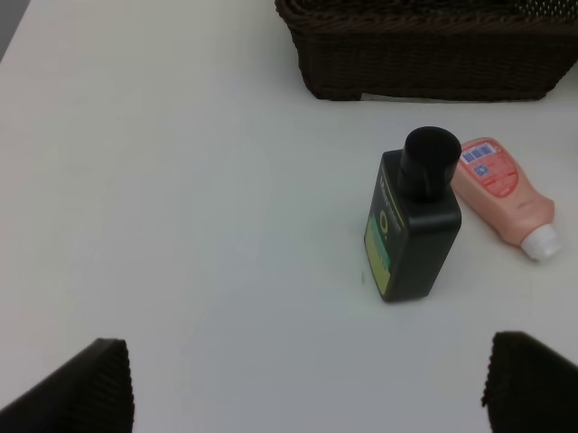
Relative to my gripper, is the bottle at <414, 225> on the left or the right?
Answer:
For the bottle at <414, 225>, it's right.
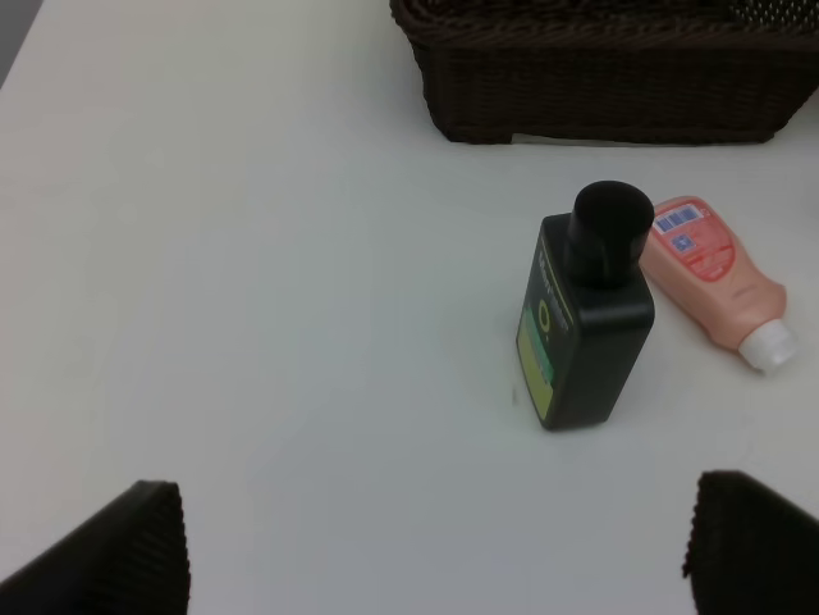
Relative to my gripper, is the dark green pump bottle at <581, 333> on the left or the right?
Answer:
For the dark green pump bottle at <581, 333>, it's right.
